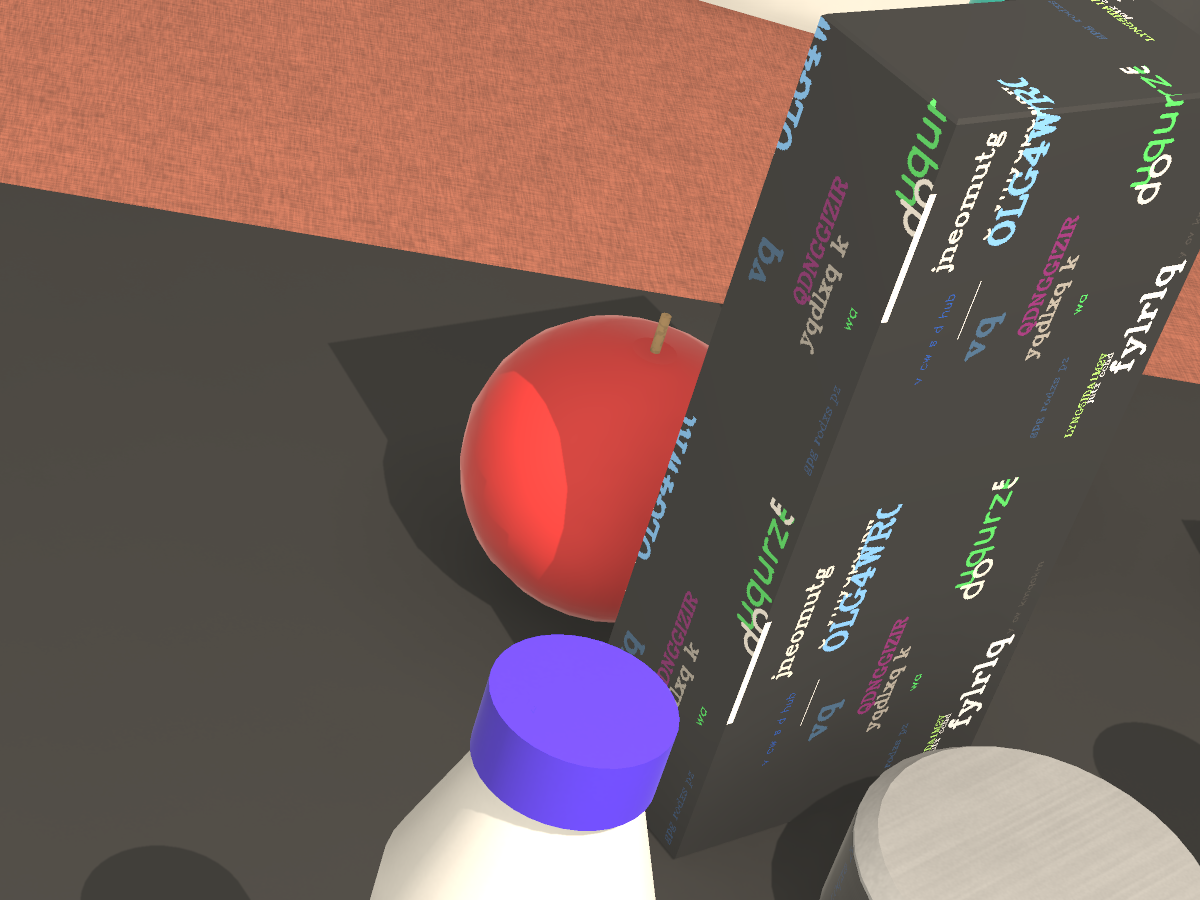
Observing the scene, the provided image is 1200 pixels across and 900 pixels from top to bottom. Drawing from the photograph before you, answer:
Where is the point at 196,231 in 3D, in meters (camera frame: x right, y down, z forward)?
(-0.116, -0.063, 0.718)

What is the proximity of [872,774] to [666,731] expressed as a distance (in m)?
0.216

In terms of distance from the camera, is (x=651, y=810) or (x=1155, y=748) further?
(x=1155, y=748)

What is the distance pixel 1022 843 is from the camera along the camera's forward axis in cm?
53.8

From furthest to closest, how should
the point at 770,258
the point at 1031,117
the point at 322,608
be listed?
the point at 322,608
the point at 770,258
the point at 1031,117

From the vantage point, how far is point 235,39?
2.701 metres

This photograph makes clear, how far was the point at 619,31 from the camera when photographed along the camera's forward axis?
296.8 centimetres

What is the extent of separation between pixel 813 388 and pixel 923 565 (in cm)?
6.5

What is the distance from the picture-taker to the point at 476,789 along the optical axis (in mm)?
383

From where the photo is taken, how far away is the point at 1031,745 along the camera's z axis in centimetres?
62.4

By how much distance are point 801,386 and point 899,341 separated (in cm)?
2.4

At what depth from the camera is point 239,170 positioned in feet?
8.132

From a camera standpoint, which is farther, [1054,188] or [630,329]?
[630,329]

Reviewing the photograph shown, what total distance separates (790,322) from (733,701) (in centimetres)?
8.7

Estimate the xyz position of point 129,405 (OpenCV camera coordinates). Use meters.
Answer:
(-0.121, -0.011, 0.642)

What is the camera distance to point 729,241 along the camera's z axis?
2.620 metres

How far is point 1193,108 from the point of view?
49.1 centimetres
